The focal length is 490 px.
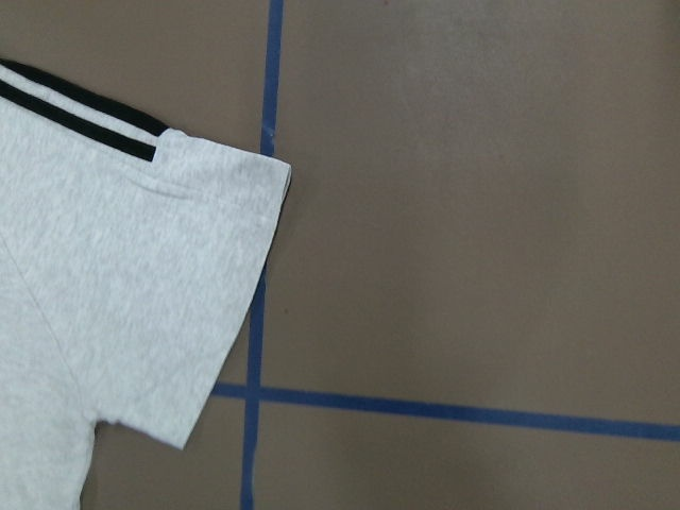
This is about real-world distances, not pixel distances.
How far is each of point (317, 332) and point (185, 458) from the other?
131 millimetres

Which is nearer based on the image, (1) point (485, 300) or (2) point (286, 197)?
(1) point (485, 300)

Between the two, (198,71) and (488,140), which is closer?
(488,140)

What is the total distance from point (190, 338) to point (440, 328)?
0.566 feet

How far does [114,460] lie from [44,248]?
0.162 m

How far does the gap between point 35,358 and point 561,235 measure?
374mm

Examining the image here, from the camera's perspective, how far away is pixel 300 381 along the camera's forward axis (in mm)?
335

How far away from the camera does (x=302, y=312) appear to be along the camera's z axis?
33.6 cm

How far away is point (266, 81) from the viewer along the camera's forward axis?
0.342 metres

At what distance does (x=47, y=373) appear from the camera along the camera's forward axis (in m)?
0.354

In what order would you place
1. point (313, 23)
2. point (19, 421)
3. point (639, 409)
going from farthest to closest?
point (19, 421), point (313, 23), point (639, 409)

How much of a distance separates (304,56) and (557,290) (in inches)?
9.00

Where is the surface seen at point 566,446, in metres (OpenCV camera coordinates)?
(0.142, 0.122, 0.309)

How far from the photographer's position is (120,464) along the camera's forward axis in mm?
353

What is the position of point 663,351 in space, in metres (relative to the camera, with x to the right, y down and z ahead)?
(0.198, 0.060, 0.301)

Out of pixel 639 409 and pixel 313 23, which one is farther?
pixel 313 23

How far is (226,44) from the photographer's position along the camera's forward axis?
13.65 inches

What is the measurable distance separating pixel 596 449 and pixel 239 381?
23.5cm

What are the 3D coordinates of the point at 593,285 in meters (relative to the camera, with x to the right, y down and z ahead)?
(0.158, 0.020, 0.308)

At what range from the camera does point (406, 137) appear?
0.327m

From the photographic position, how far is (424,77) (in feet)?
1.069

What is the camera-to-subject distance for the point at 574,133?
1.022 feet

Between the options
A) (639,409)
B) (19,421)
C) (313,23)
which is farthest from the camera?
(19,421)
